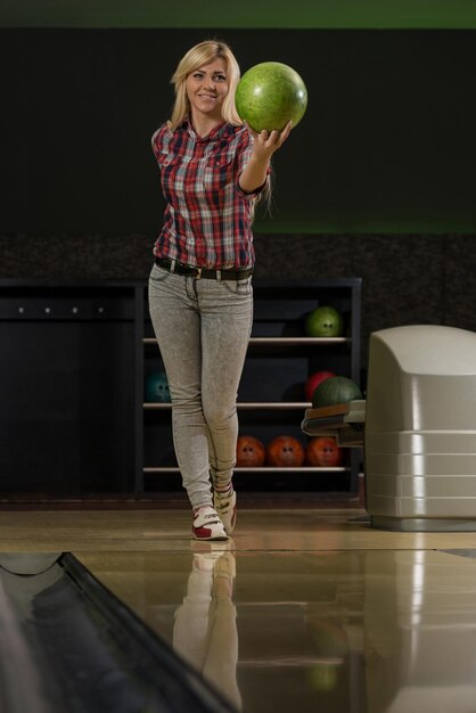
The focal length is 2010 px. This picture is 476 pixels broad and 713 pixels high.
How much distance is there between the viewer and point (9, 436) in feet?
39.5

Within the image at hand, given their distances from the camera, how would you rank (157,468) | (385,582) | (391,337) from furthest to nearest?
1. (157,468)
2. (391,337)
3. (385,582)

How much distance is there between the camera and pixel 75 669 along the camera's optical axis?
91.2 inches

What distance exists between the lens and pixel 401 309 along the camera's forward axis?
12985mm

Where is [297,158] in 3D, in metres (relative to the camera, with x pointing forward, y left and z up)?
(13.07, -0.39, 1.28)

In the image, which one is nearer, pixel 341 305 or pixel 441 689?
pixel 441 689

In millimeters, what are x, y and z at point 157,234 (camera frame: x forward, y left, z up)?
(12991, 519, 792)

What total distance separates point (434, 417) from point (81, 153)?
667cm

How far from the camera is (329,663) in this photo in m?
2.18

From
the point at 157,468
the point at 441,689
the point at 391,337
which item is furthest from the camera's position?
the point at 157,468

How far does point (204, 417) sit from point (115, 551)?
3.50 feet

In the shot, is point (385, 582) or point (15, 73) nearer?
point (385, 582)

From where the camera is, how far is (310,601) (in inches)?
127

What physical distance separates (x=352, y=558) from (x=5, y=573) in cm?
86

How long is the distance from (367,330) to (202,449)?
716cm

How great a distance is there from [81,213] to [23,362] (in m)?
1.26

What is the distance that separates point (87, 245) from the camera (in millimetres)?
12796

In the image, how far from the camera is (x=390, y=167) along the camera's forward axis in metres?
13.1

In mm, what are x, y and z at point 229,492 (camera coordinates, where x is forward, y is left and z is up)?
(6192, 26, -419)

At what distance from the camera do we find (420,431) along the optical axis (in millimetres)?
6614

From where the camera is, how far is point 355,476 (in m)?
11.6

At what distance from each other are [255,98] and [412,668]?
3.05m
